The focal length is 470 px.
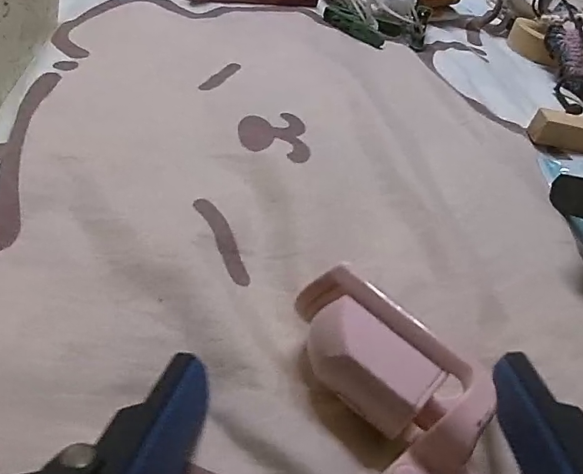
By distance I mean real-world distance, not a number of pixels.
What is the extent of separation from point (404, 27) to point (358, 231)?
194 mm

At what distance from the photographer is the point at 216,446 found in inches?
4.20

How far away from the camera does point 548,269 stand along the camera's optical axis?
0.16 meters

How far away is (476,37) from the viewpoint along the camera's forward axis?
321 mm

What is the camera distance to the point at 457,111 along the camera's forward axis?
225 millimetres

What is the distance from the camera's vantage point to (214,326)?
0.424 ft

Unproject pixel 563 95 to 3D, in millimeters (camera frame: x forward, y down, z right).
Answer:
(276, -99, 184)

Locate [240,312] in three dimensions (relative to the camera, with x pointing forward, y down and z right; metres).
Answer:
(0.134, 0.022, -0.015)

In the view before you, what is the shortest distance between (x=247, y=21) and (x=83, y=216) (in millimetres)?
178

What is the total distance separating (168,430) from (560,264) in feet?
0.51

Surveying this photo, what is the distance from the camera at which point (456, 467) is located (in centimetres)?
9.9

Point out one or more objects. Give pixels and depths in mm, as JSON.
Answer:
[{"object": "pink blade cover", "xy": [373, 364], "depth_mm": 99}]

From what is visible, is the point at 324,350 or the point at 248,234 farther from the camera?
the point at 248,234

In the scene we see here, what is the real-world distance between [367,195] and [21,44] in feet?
0.64

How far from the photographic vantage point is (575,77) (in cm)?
27.9

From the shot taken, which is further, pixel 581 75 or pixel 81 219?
pixel 581 75

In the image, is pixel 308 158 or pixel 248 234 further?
pixel 308 158

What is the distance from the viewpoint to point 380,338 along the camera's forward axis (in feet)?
0.33
